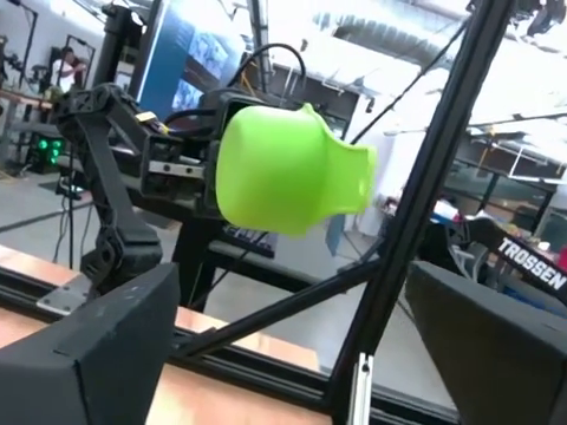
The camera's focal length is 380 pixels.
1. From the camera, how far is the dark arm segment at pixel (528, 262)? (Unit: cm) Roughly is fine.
56cm
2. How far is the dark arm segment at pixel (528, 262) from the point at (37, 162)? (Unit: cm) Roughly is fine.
494cm
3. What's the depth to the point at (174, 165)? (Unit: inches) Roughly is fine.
13in
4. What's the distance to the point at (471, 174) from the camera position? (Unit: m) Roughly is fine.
4.90m
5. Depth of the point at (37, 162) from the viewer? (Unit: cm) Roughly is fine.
425cm
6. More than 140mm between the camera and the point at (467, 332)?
no
